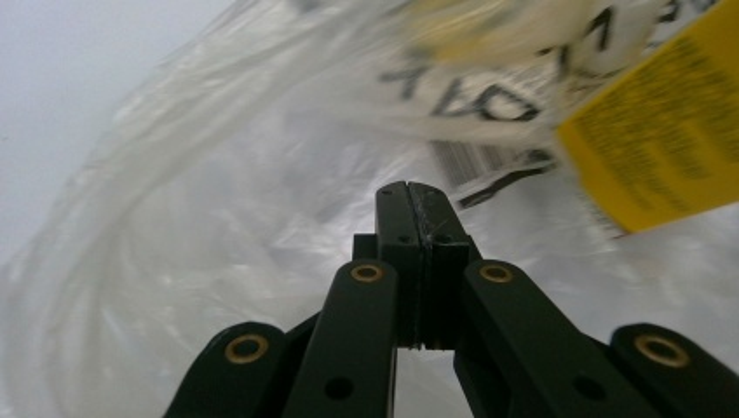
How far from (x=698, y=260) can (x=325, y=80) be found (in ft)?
0.52

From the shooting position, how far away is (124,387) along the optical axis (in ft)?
0.34

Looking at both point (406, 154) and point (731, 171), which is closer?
point (731, 171)

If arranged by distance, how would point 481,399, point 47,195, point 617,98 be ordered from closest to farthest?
point 481,399 → point 617,98 → point 47,195

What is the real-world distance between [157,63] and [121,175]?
0.04 meters

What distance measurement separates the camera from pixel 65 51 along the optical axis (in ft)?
0.44

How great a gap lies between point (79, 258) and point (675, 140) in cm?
16.7

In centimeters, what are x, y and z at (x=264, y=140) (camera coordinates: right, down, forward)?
(-3.8, -2.5, 13.5)

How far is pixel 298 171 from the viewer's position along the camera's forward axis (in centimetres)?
13.0

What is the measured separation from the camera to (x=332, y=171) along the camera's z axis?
0.12 meters

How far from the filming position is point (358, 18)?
0.476ft

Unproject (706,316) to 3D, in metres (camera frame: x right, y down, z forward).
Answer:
(0.123, 0.039, 0.137)

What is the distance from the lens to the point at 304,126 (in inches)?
5.39

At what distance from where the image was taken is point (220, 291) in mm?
113

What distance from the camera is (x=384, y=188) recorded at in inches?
4.16

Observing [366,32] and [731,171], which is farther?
[366,32]

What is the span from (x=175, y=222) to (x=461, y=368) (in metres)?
0.10

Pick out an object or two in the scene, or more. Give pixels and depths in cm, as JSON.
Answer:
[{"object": "bag", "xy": [175, 216], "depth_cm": 12.4}]
